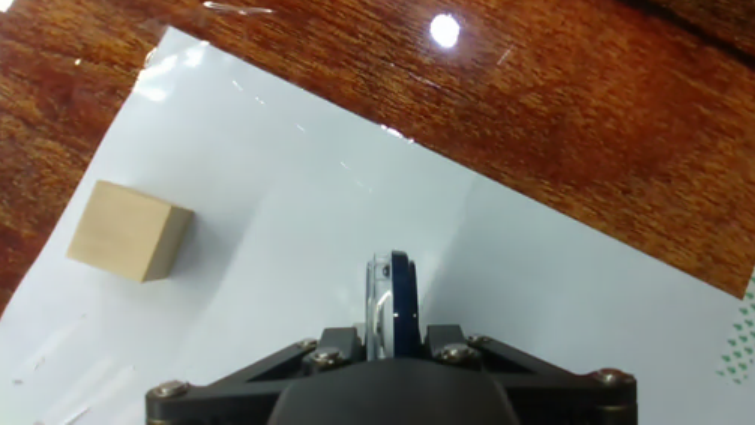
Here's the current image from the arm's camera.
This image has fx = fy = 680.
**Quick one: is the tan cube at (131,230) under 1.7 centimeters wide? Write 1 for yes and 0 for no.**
0

